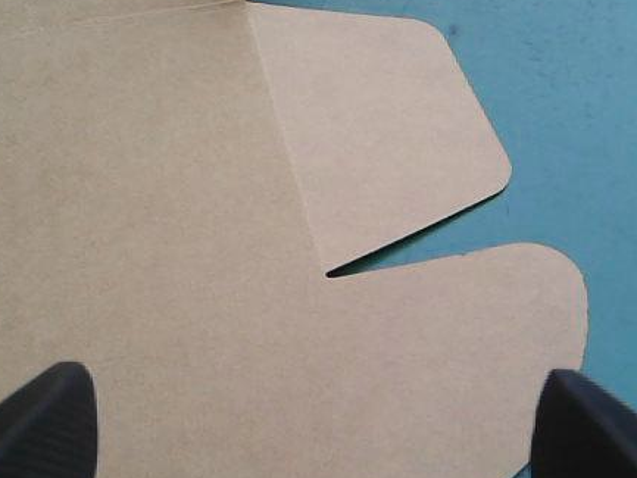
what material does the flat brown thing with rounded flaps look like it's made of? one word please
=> cardboard
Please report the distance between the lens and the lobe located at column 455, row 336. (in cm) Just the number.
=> 28.3
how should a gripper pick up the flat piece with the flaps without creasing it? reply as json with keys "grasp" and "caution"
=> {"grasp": "pinch a thin outer edge gently", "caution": "avoid pulling on the flaps, since they could bend or tear"}
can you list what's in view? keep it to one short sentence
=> there's a flat brown cardboard piece with flaps on a blue-green surface, plus two dark gripper fingertips at the bottom corners.
